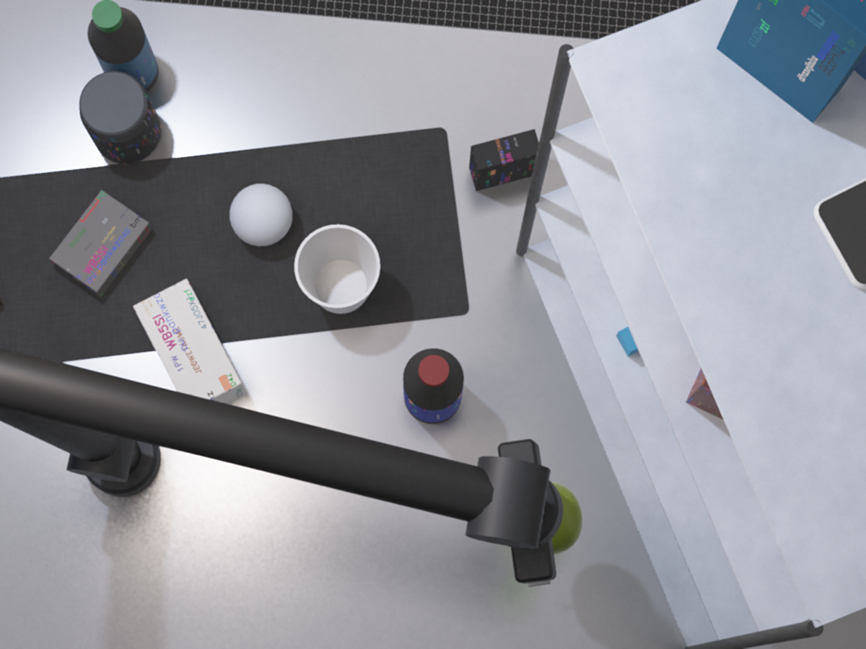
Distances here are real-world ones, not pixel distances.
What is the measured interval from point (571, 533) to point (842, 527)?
0.50 m

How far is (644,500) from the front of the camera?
2.00 metres

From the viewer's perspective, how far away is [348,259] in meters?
2.04

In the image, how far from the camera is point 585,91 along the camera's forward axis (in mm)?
1420

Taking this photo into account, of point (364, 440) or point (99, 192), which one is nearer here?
point (364, 440)

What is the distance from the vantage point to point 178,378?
1952 millimetres

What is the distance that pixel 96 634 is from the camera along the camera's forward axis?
77.51 inches

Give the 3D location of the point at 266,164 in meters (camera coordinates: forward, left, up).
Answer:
(2.068, 0.182, 0.175)

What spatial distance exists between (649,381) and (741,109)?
444 mm

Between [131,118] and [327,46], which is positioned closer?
[131,118]

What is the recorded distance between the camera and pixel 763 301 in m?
1.39

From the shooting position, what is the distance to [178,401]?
152.3 cm

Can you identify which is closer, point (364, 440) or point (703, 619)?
point (364, 440)

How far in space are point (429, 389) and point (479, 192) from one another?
0.28 meters

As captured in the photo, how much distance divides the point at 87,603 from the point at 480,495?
23.44 inches

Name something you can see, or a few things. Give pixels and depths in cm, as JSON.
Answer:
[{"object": "bottle", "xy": [122, 43], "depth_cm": 194.7}, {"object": "box", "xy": [503, 159], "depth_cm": 198.6}]

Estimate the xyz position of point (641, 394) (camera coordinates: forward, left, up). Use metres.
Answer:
(1.803, -0.199, -0.066)

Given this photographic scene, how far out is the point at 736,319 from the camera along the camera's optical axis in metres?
1.39
